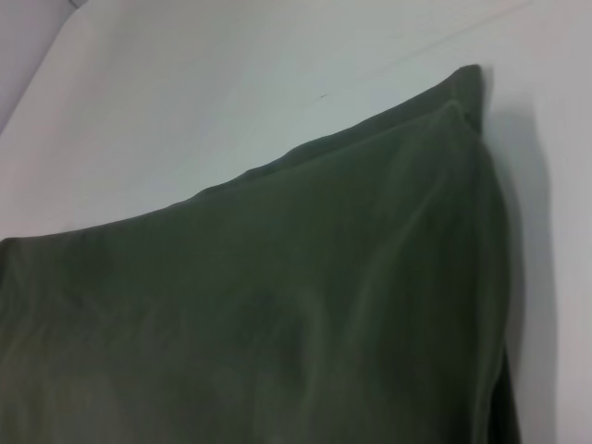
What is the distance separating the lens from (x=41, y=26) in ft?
3.54

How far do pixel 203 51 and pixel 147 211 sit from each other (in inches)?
8.40

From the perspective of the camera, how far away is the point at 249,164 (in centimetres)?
42.5

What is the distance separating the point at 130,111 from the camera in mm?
643

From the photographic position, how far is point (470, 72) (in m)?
0.33

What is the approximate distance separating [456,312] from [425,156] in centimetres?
9.0

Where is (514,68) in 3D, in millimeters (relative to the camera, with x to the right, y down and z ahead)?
(117, -85, 309)

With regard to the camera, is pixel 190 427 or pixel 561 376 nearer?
pixel 561 376

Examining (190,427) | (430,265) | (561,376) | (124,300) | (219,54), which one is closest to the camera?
(561,376)

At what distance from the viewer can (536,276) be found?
0.24m

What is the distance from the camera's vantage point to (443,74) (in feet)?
1.13

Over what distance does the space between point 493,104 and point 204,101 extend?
307 millimetres

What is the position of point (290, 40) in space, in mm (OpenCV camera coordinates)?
(-9, -161, 493)

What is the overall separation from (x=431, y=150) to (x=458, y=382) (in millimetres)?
123

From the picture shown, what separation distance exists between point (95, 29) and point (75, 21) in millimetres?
165

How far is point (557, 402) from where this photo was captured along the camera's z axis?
20.8cm

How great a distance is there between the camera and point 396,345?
9.91 inches

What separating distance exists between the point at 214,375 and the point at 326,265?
0.290 feet

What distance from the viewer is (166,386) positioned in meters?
0.34

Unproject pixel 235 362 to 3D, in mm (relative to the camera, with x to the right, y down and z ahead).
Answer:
(-36, 76, 310)

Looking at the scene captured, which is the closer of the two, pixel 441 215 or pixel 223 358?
pixel 441 215

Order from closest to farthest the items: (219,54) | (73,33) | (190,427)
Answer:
(190,427)
(219,54)
(73,33)

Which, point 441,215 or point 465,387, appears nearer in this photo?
point 465,387
